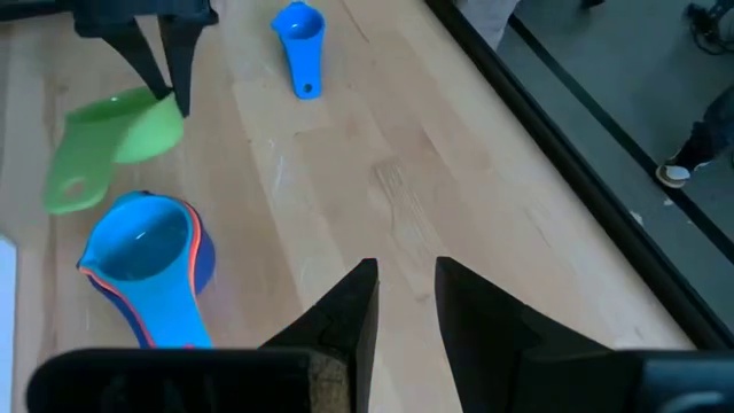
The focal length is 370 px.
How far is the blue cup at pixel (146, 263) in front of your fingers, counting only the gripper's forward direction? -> 16.5 centimetres
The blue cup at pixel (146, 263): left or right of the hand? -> left
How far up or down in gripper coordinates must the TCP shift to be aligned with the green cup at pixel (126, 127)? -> up by 2.5 centimetres
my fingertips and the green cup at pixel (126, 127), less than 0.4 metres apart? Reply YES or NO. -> YES
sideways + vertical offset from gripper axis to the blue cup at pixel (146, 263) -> left by 18.9 centimetres and down by 8.9 centimetres
